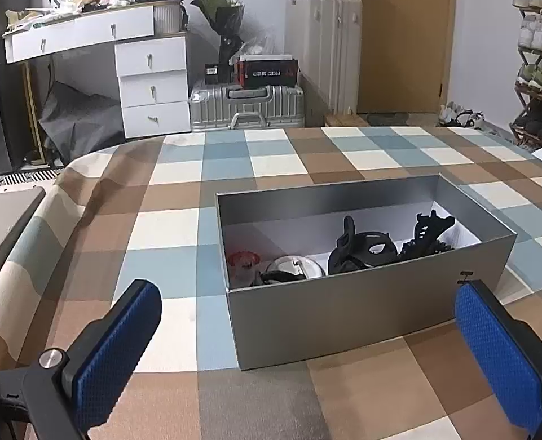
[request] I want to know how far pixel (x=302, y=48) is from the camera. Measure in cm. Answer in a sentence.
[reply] Relative to the camera, pixel (x=302, y=48) sits at a depth of 146 cm.
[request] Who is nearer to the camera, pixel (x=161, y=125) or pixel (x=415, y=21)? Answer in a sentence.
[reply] Checking pixel (x=161, y=125) against pixel (x=415, y=21), the one with less depth is pixel (x=161, y=125).
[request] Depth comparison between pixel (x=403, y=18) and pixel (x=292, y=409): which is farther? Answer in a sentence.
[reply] Comparing pixel (x=403, y=18) with pixel (x=292, y=409), the object at greater depth is pixel (x=403, y=18).
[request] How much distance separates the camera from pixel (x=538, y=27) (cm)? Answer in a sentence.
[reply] Looking through the camera, pixel (x=538, y=27) is about 101 cm away.
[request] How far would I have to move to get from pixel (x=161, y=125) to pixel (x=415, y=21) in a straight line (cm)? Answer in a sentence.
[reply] Between pixel (x=161, y=125) and pixel (x=415, y=21), the distance is 172 cm.
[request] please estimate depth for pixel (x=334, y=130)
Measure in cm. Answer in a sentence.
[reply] By my estimate, pixel (x=334, y=130) is 55 cm from the camera.
